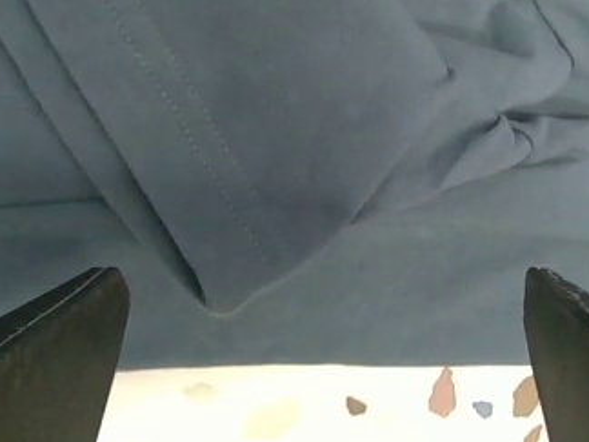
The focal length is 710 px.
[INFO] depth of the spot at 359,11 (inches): 7.6
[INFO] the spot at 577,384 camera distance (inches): 4.3
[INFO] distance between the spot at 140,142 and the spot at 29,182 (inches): 1.1
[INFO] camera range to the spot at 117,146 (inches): 7.3
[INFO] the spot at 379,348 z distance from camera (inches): 9.5
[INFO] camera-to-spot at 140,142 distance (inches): 7.4
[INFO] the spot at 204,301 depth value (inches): 8.1
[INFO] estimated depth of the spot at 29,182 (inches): 7.2
